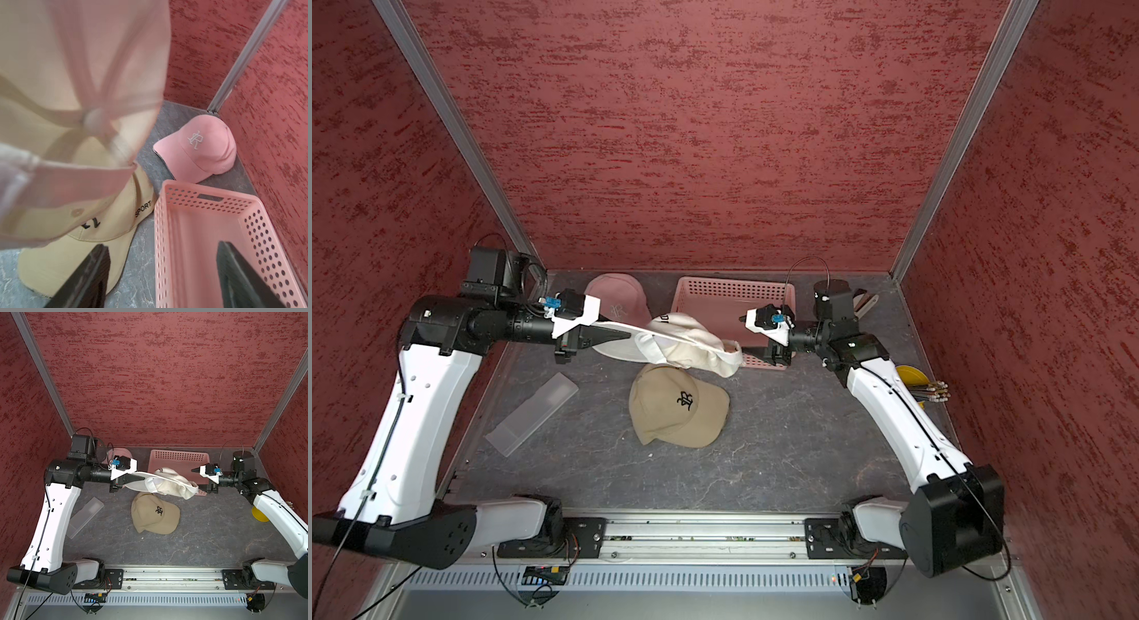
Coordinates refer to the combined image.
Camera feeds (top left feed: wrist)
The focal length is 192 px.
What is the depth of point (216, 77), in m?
0.809
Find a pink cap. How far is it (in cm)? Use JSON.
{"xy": [198, 149], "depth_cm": 52.7}
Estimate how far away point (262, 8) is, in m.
0.653
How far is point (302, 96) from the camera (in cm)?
53.3
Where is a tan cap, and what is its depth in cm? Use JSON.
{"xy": [74, 244], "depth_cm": 31.2}
